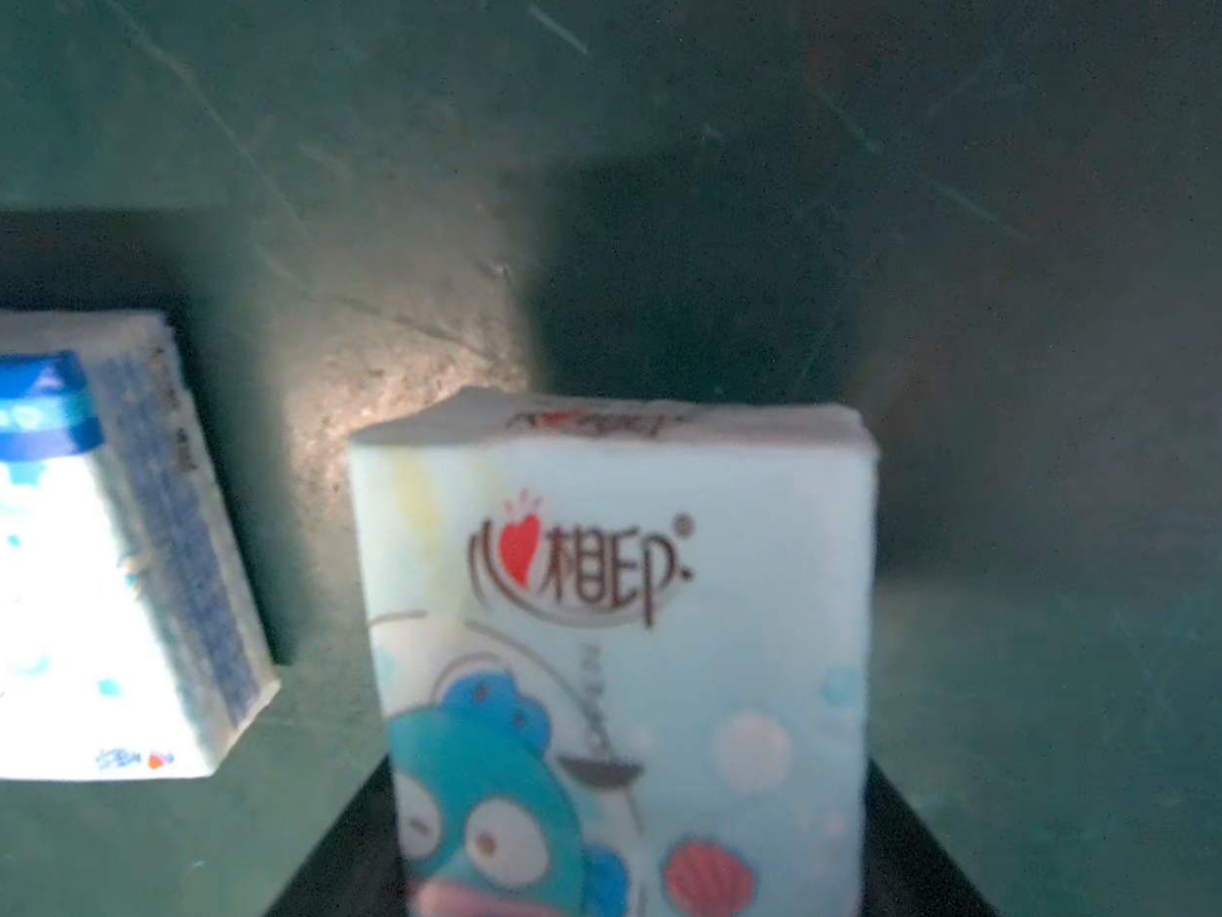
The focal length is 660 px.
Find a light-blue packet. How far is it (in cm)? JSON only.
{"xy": [622, 660], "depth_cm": 6.3}
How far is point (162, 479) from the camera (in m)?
0.103
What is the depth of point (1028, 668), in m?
0.118
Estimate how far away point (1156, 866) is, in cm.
13.2
